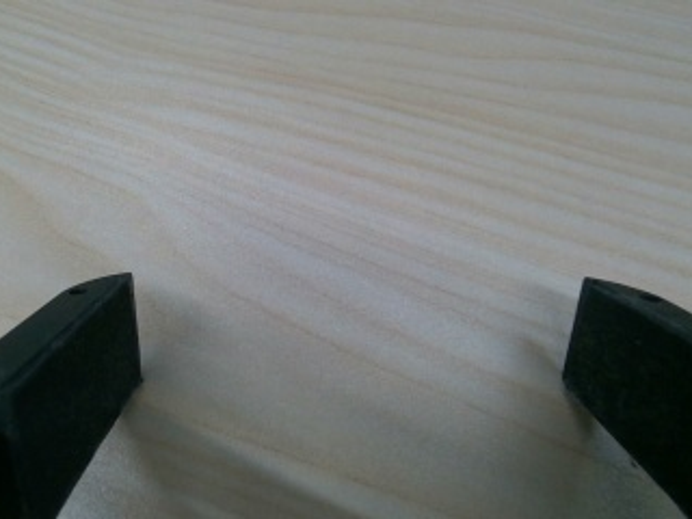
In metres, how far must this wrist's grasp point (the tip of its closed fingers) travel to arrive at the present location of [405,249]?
0.018

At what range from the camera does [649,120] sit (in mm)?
139

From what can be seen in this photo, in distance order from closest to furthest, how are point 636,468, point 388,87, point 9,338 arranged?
1. point 9,338
2. point 636,468
3. point 388,87

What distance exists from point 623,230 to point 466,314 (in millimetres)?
47

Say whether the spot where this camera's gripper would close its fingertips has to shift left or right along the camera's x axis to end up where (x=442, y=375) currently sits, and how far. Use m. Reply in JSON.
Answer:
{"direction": "right", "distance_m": 0.021}

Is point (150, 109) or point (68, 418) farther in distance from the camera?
point (150, 109)

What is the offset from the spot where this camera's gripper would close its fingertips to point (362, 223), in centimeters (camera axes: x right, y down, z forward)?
(0.5, -1.5, 0.3)

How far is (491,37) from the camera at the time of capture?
0.498 ft

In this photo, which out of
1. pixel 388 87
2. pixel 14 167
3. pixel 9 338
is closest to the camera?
pixel 9 338

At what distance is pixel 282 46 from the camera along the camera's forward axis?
144mm

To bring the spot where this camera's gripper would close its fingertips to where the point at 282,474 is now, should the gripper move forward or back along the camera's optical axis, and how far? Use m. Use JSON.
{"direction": "back", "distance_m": 0.024}

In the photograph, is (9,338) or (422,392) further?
(422,392)

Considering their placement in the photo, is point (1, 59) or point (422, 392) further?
point (1, 59)

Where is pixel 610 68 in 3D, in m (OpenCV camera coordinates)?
(0.079, -0.058, 0.148)

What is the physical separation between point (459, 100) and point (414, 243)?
0.050 metres

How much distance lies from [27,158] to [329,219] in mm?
83

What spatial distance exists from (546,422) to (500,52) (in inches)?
4.30

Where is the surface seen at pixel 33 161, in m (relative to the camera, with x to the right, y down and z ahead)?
(-0.083, -0.026, 0.117)

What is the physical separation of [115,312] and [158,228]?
43mm

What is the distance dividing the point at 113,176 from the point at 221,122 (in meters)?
0.033

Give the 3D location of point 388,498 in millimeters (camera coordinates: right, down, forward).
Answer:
(8, 44, 88)

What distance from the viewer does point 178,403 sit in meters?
0.093

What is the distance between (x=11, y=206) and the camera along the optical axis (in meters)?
0.110

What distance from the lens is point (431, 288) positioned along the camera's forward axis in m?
0.109

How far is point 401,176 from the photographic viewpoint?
124mm

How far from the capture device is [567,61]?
0.487ft

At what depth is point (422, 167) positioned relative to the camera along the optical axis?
12.5 centimetres
